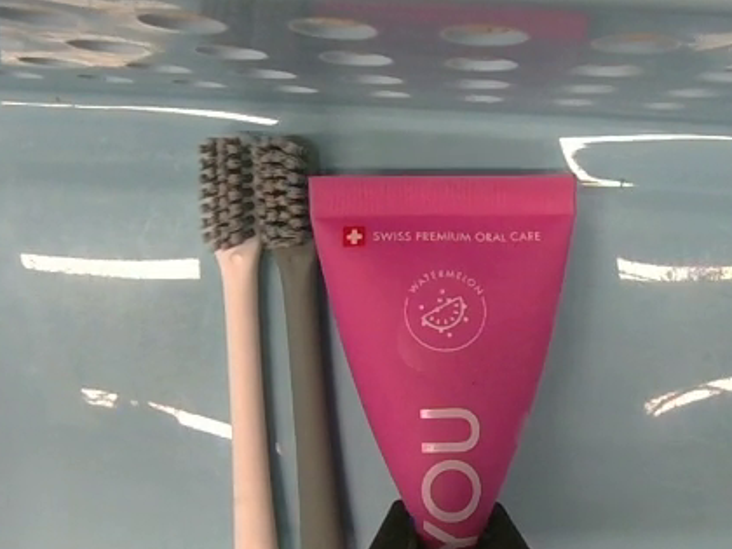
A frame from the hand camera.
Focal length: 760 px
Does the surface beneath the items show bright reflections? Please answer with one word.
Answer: Yes
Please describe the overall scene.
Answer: Several oral care items lie on a glossy, pale blue-grey surface that reflects bright light, with a perforated panel along the top of the view. Two brushes with grey bristles rest side by side next to a tapered tube with printed lettering. Dark tips, probably those of the gripper, are visible at the bottom edge.
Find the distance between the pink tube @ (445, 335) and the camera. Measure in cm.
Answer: Approximately 12.1cm.
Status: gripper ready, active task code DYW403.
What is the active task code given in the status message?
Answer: The code is DYW403.
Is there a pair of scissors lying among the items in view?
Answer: No, there are no scissors in view.
